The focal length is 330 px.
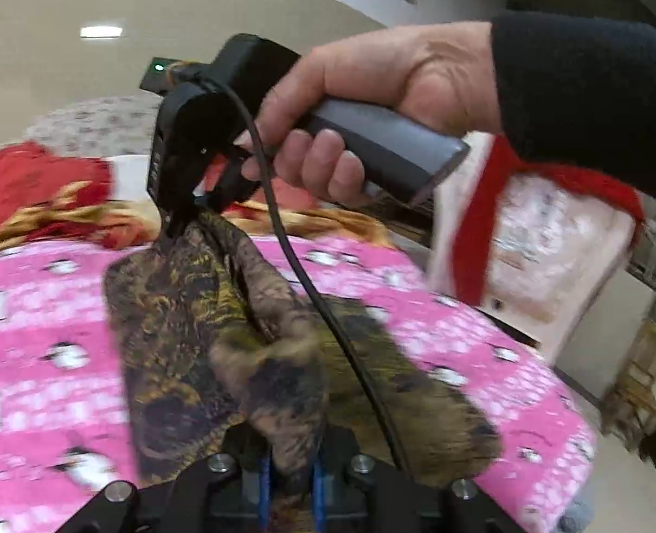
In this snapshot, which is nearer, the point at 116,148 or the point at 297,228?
the point at 297,228

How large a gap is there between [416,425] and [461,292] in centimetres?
52.0

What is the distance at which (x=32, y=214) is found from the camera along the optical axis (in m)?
0.35

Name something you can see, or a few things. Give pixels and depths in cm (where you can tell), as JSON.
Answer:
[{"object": "pink penguin blanket", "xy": [1, 332], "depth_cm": 21.8}, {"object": "dark gold-print garment", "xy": [191, 332]}]

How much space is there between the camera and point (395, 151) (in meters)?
0.14

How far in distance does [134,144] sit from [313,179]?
0.96m

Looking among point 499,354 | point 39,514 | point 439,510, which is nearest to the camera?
point 439,510

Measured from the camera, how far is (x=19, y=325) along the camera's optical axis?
9.33 inches

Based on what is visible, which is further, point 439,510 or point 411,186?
point 411,186

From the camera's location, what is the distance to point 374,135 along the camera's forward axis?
0.470 feet

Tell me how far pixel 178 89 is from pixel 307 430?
175mm

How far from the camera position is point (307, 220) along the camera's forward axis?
71.9cm

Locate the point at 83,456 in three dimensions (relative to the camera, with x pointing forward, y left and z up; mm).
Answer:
(160, 173, -132)

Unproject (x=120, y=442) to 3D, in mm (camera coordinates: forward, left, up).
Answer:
(185, 153, -128)

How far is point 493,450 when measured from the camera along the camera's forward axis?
22.8 centimetres

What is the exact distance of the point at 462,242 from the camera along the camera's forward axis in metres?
0.70

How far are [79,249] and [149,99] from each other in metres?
0.77

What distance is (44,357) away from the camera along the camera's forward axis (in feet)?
0.75
